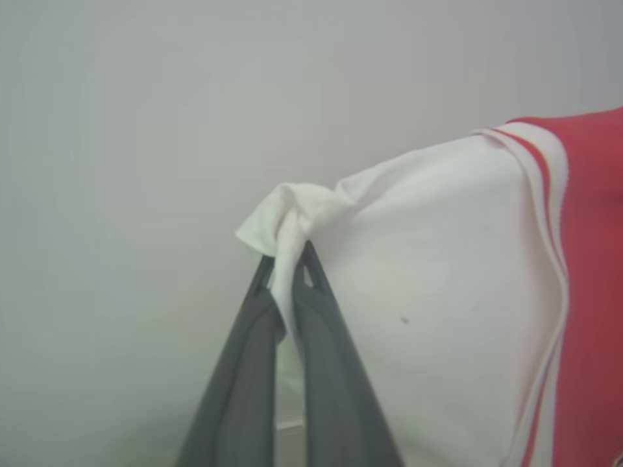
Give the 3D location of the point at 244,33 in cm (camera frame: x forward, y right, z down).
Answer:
(31.2, -6.8, -20.5)

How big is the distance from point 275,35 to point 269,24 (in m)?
0.012

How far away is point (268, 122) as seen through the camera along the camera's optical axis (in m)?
0.357

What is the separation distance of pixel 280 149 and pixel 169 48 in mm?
153

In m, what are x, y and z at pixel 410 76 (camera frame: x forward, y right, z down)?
(0.351, 0.110, -0.177)

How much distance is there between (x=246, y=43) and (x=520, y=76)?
304 millimetres

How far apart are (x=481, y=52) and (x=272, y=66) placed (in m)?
0.230

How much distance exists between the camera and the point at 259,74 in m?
0.331

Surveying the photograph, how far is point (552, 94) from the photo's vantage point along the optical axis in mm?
358

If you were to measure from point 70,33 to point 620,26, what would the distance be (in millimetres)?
594

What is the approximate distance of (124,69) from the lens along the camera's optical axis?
30.5 cm

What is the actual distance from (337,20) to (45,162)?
346 millimetres

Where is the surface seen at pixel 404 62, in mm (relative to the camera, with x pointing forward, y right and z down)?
(344, 102, -188)

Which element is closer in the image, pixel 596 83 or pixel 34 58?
pixel 34 58

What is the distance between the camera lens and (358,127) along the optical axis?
1.233ft

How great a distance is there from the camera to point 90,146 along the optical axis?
1.070 feet

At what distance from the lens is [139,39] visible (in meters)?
0.297

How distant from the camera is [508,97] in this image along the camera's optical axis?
0.360 metres

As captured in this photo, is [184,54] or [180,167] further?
[180,167]

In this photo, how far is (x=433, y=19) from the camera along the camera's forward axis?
1.075 ft
